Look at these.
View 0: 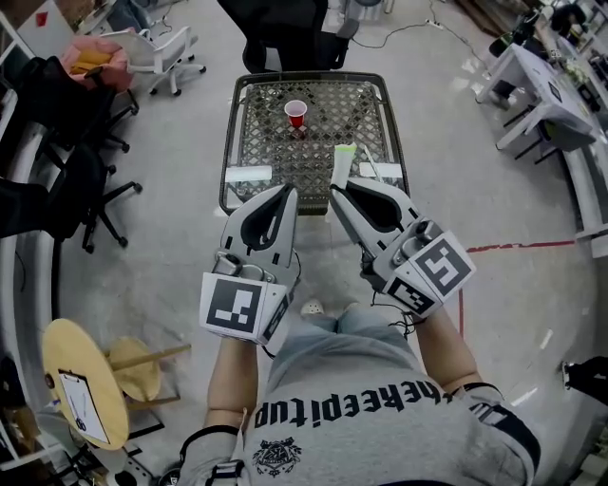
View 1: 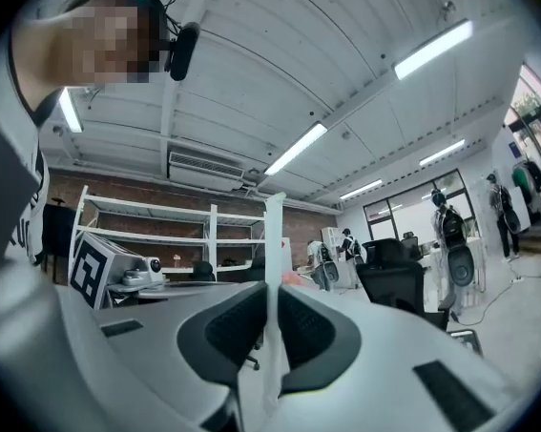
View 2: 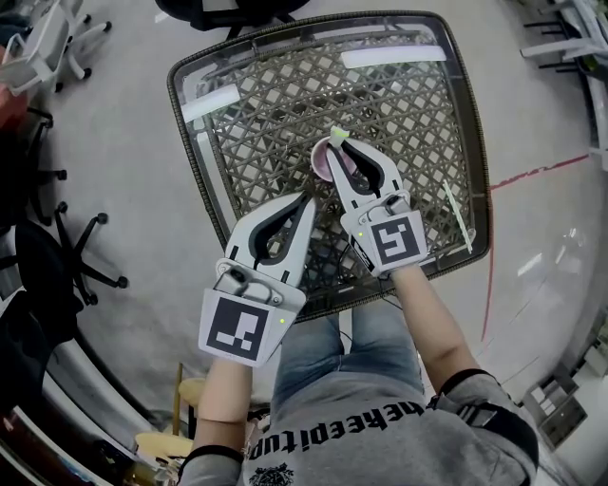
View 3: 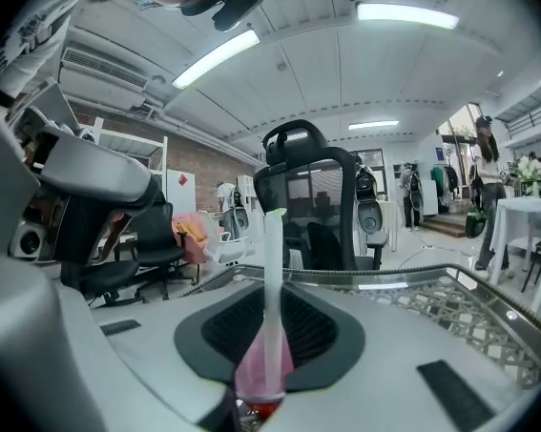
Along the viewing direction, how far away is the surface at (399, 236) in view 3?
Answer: ~240 centimeters
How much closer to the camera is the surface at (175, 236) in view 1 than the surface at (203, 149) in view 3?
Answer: 88 centimeters
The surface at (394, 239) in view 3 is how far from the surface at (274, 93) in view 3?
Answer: ~316 centimeters
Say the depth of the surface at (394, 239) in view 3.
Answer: ~177 centimeters
